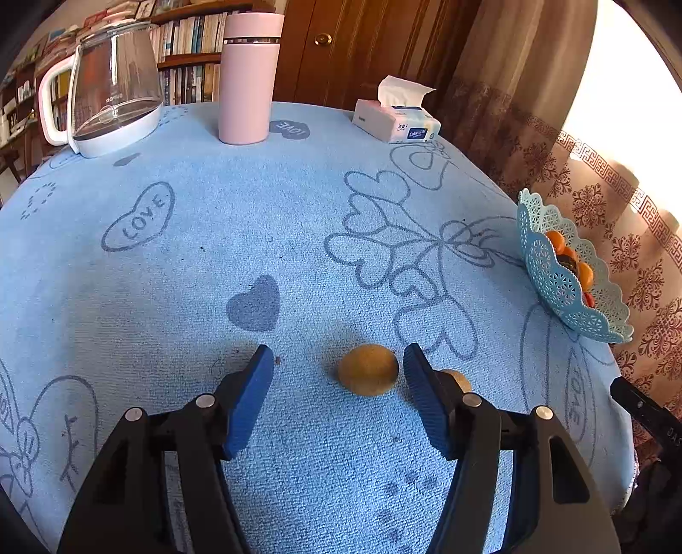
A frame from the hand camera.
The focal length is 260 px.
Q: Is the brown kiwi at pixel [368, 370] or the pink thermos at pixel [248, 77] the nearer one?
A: The brown kiwi
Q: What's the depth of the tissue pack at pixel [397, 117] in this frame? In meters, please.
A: Approximately 0.315 m
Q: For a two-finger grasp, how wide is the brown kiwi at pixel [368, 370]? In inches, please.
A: Approximately 1.1 in
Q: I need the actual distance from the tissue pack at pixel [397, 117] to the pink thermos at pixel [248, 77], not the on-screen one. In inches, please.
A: Approximately 8.4 in
